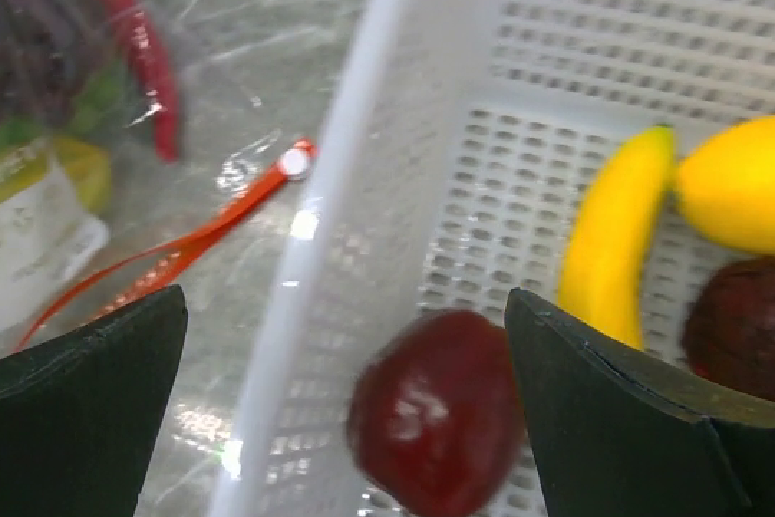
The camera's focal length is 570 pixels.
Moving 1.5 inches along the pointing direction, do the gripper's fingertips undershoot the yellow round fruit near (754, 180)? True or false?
True.
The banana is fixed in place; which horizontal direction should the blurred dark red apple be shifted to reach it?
right
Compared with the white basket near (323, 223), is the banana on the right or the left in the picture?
right
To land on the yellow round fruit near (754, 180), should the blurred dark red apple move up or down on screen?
up
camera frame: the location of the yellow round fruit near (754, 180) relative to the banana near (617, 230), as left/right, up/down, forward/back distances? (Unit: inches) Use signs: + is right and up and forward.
1.8, 0.8, -0.9
